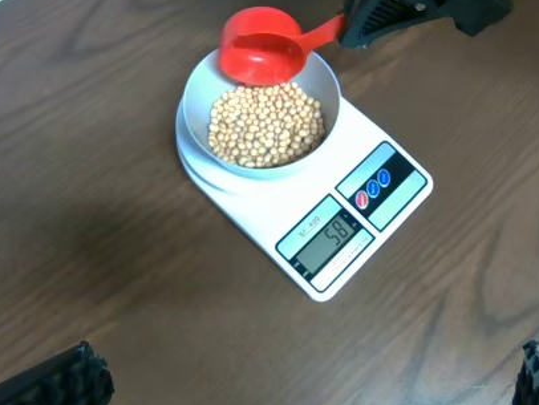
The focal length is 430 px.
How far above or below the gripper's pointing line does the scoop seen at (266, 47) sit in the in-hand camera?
Estimate: 4.9 centimetres up.

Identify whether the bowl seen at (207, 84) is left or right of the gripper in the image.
Left!

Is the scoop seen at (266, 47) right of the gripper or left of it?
Left, judging by the image.

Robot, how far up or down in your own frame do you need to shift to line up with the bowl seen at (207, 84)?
About 2.0 centimetres up.

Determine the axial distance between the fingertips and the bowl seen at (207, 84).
Around 29.3 centimetres to go.

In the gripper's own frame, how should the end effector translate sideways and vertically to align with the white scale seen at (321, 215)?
Move 0.5 centimetres right and 8.2 centimetres down.

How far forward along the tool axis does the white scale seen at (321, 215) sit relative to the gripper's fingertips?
Estimated 26.0 centimetres.

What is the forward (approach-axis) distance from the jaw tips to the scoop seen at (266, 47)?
That'd be 28.1 centimetres.

